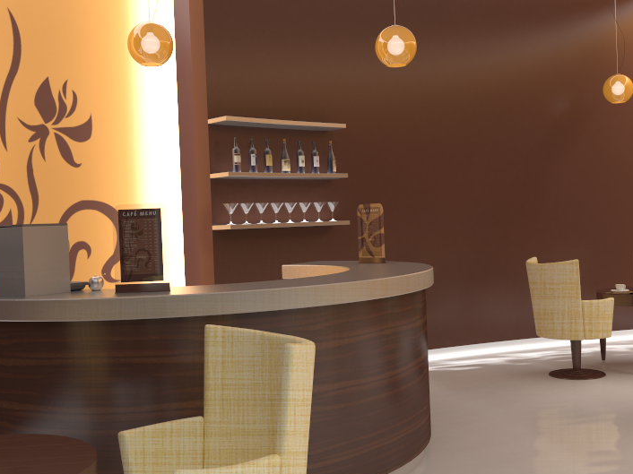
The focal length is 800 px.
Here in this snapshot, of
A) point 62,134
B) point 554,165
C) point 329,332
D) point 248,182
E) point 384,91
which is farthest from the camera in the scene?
point 554,165

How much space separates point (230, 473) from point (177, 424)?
0.67 m

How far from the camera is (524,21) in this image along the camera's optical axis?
27.0 feet

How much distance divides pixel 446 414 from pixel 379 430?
5.60 feet

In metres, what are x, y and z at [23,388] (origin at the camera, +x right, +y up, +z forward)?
(-1.34, -0.69, 3.73)

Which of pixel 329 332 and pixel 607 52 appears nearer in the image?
pixel 329 332

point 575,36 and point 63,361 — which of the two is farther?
point 575,36

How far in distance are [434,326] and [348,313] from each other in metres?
4.12

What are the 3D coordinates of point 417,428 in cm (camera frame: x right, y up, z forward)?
(56, -106, 437)

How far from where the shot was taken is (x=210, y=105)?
656 centimetres

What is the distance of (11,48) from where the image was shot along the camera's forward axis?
607 cm

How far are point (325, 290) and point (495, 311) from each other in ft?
15.6

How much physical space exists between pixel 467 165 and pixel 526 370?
86.0 inches

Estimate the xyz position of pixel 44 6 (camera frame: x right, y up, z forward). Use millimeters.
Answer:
(-2106, 1788, 6287)

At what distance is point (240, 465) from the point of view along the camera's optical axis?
7.87 ft

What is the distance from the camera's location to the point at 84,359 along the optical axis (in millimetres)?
3623

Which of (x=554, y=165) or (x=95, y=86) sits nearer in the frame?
(x=95, y=86)

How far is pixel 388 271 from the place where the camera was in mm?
4563

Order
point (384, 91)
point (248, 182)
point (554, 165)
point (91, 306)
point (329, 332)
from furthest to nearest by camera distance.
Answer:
point (554, 165)
point (384, 91)
point (248, 182)
point (329, 332)
point (91, 306)

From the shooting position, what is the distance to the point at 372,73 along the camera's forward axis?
24.8 ft

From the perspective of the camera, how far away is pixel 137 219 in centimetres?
379

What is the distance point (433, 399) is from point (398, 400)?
2.03m

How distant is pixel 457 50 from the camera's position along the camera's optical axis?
7.97 m
